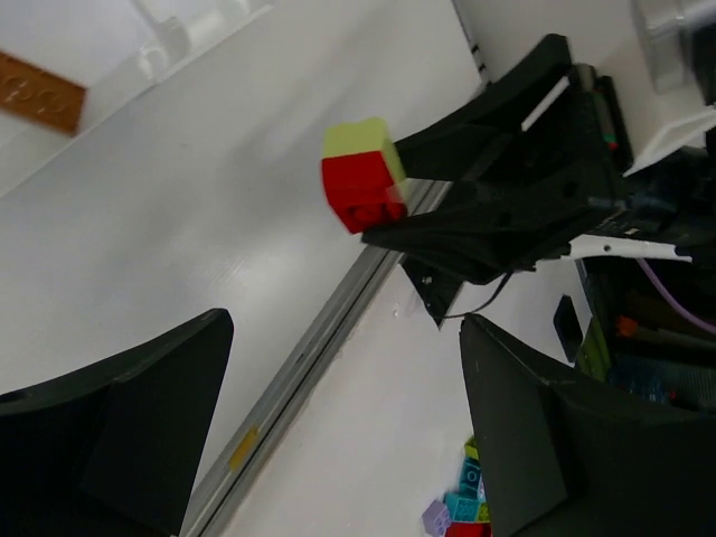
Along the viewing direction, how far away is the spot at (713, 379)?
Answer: Its depth is about 359.5 centimeters.
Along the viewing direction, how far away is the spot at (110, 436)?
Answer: Its depth is about 7.9 centimeters.
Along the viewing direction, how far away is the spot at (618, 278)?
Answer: Its depth is about 399.5 centimeters.
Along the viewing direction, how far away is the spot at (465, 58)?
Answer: Its depth is about 60.1 centimeters.
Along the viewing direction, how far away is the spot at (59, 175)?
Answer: Its depth is about 27.6 centimeters.
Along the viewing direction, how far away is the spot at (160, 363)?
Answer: Its depth is about 9.9 centimeters.
